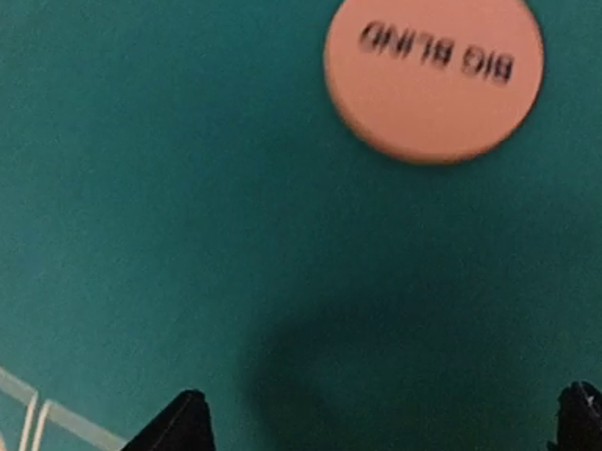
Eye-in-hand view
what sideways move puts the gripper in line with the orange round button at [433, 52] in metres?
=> I'd say 0.01 metres to the right.
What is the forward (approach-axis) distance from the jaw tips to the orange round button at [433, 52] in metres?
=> 0.06 metres ahead.
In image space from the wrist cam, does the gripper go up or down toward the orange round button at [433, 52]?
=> It has to go up to point at the orange round button at [433, 52].
